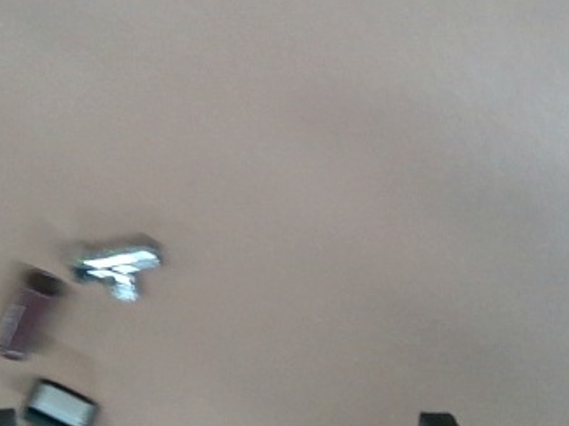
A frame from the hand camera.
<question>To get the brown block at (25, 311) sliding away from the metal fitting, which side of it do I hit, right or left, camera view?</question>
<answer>Right.</answer>
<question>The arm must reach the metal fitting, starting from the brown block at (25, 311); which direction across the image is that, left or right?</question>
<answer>Right.</answer>
